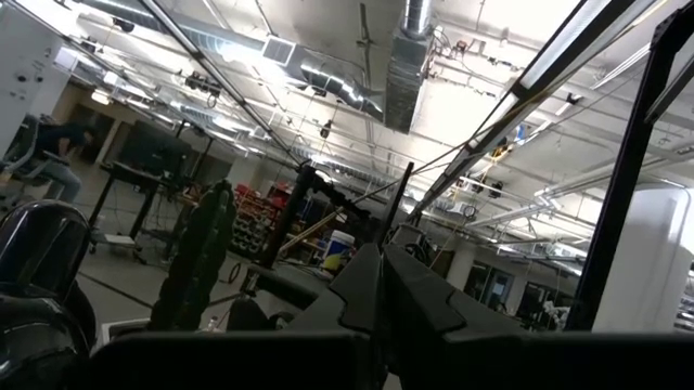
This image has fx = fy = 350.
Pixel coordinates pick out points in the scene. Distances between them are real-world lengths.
Measure point (669, 287) to point (126, 95), straight line.

About 6.35 meters.

Depth to point (458, 299), please.

About 0.07 meters.

Say the depth of point (373, 180).

About 4.93 meters.

Please identify which of point (126, 95) and point (669, 287) is nearest the camera.

Point (669, 287).

Depth of point (558, 249) from the viewer?

About 4.43 meters.

Depth estimate for point (80, 88), please.

About 4.69 meters.

